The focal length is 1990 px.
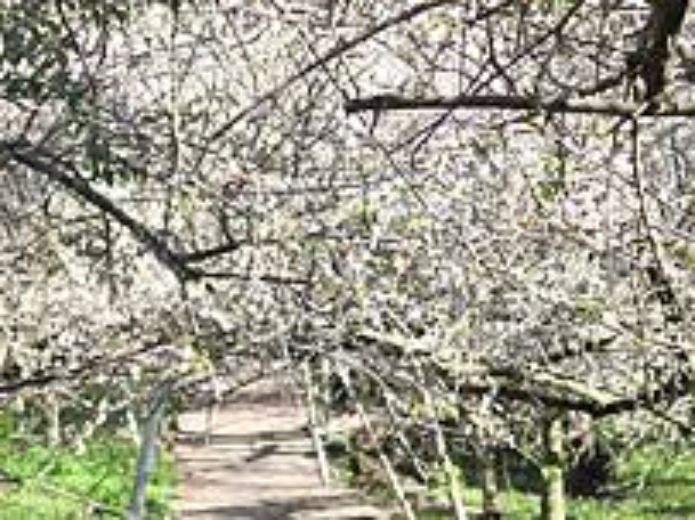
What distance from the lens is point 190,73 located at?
5864 millimetres

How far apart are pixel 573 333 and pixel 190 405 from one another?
390 centimetres

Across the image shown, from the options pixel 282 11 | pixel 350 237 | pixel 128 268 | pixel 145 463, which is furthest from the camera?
pixel 145 463

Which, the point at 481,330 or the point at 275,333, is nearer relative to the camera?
the point at 275,333

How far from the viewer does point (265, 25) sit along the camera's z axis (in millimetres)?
5565

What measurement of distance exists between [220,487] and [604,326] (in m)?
18.5

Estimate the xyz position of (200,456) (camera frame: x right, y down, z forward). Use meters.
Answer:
(-2.05, 2.75, 27.67)

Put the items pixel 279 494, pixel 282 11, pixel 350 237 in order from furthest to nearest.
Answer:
pixel 279 494
pixel 350 237
pixel 282 11

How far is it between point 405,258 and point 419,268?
16cm

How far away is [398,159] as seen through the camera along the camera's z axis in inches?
212

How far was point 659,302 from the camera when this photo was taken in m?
7.07

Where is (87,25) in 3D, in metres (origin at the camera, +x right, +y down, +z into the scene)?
(-0.75, -0.67, 5.70)

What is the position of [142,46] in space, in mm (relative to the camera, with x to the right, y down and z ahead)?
(-652, -679, 6319)

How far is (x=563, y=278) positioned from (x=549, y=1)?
3604 millimetres

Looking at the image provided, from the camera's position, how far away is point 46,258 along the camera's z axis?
6.58 meters

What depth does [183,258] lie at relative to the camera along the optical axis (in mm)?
4535

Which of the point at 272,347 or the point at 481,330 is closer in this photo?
the point at 272,347

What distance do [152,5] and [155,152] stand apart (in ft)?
2.46

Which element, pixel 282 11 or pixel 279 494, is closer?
pixel 282 11

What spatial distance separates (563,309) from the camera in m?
7.11

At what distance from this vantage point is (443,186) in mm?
6039

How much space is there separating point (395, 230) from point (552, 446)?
31.5ft

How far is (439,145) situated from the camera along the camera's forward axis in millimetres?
6332
